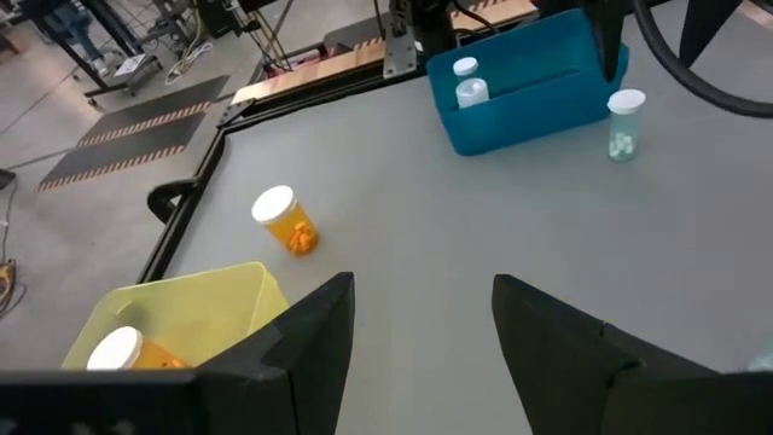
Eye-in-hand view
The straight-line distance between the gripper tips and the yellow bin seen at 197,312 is 374 mm.
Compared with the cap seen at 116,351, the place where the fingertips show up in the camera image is higher.
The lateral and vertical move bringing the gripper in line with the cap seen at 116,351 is 251 mm to the left and 168 mm down.
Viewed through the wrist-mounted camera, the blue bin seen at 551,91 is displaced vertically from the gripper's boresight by 45 mm up.
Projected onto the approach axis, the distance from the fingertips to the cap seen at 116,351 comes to 183 mm.
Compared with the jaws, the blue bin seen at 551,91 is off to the right.
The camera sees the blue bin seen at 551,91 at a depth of 383 mm.
